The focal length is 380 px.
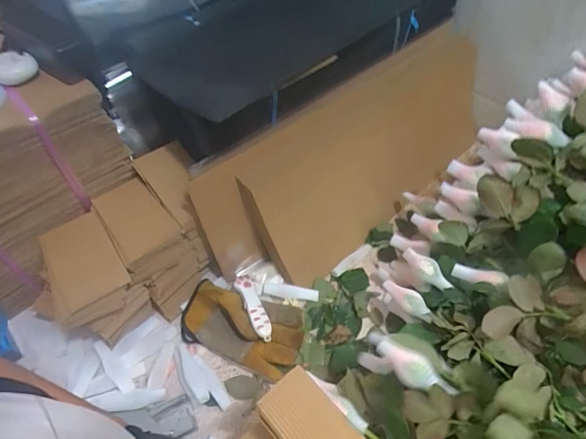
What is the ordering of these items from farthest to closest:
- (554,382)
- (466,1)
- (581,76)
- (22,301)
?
(466,1) > (22,301) > (581,76) > (554,382)

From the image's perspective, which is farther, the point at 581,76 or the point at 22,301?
the point at 22,301

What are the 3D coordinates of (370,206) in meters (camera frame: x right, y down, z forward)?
(0.148, -0.024, 0.733)

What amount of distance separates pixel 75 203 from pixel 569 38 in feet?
2.75

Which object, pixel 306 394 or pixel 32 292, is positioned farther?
pixel 32 292

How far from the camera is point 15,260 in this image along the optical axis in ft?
1.85

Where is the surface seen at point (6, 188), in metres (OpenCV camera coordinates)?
(-0.361, -0.039, 0.483)

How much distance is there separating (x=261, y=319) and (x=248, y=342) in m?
0.04

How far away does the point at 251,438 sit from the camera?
403mm

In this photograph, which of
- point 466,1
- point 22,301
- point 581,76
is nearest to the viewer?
point 581,76

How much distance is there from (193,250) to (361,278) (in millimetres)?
285

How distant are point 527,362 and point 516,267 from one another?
0.14m

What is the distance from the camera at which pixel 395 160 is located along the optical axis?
69.4cm

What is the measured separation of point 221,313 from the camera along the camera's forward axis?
0.61 metres

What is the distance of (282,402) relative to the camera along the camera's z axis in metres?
0.36

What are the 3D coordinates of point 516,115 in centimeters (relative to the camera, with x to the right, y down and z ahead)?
(32.8, -15.3, 56.4)

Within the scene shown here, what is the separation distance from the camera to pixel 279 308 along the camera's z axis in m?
0.59

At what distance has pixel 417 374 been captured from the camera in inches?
15.19

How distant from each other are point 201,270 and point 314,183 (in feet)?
0.78

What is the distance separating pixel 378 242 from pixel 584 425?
37.7 centimetres

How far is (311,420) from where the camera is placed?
1.146 feet

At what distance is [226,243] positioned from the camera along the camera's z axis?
673 mm

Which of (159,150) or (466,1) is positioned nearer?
(159,150)
